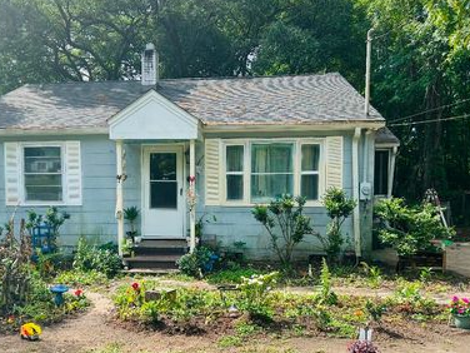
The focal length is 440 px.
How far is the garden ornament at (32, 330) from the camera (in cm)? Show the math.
Endpoints: (19, 331), (42, 331)
Real size ≈ 26.5 cm
Size in the image = 42 - 19 = 23 px
Depth = focal length · real size / size in the image = 440 · 26.5 / 23 = 507.0 cm
